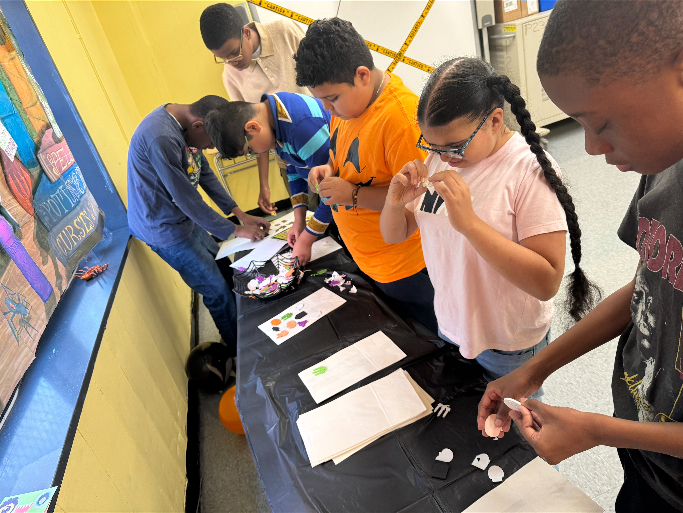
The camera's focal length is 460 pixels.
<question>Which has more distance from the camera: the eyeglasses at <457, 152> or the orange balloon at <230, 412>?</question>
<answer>orange balloon</answer>
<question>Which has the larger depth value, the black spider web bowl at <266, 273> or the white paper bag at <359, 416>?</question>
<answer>black spider web bowl</answer>
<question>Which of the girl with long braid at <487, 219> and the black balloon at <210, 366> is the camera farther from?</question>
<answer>black balloon</answer>
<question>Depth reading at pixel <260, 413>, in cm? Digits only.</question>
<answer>115.9</answer>
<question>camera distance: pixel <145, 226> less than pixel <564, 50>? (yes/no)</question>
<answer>No.</answer>
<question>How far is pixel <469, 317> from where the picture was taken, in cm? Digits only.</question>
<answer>98.8</answer>
